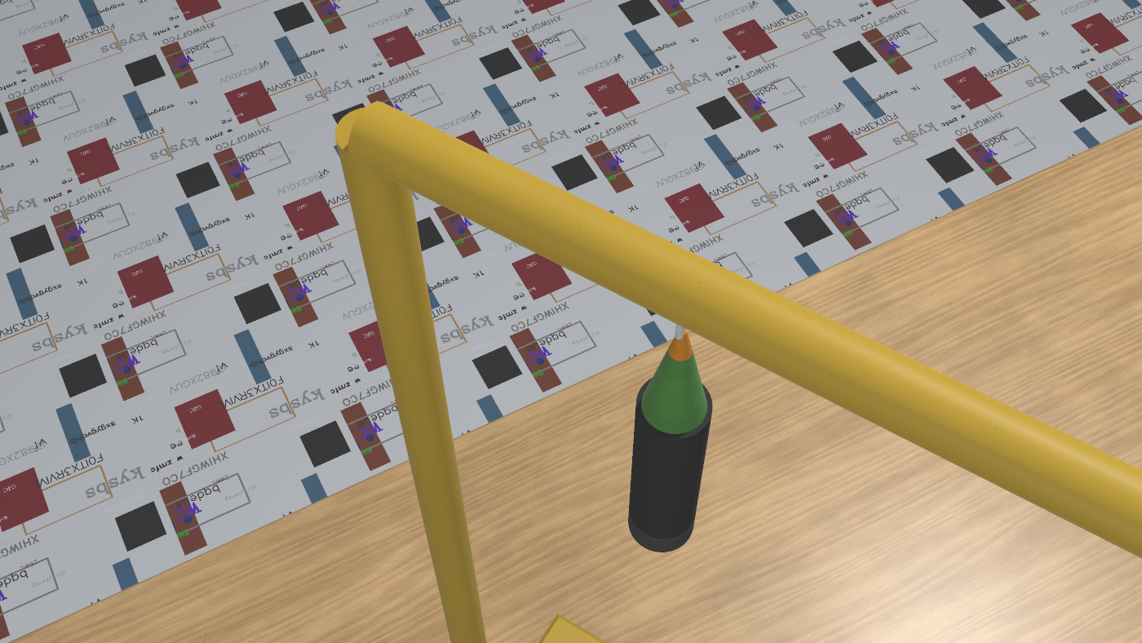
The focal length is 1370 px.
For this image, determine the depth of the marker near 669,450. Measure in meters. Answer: 0.28
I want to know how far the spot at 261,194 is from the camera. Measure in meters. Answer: 1.90
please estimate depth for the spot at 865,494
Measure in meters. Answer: 0.73
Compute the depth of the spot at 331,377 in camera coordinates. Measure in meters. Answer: 1.73
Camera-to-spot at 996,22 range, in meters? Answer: 2.07
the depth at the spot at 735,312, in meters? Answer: 0.23
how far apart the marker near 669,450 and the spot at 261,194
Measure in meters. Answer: 1.69
